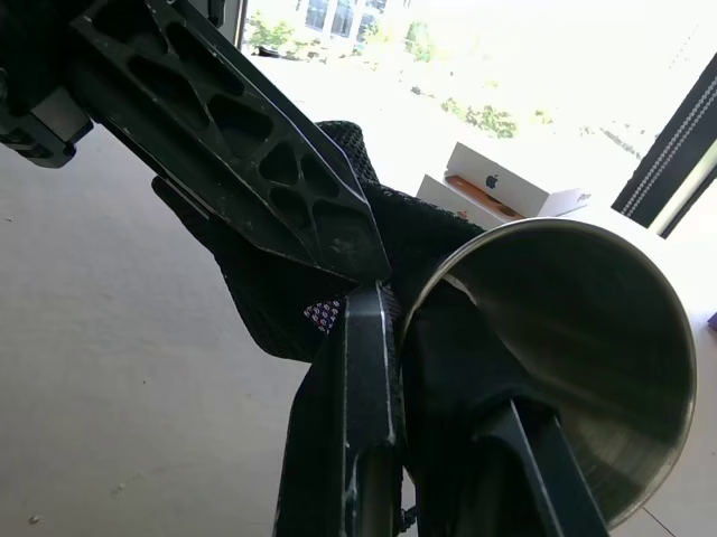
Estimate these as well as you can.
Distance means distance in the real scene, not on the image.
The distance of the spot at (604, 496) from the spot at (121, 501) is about 16 centimeters.
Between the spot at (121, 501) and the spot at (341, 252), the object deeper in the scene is the spot at (121, 501).
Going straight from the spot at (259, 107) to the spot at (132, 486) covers 16 centimeters.
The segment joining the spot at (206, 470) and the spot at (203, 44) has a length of 16 centimeters.
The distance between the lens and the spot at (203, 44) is 8 centimeters.
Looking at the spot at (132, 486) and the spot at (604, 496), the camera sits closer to the spot at (604, 496).
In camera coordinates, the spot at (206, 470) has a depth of 18 centimeters.
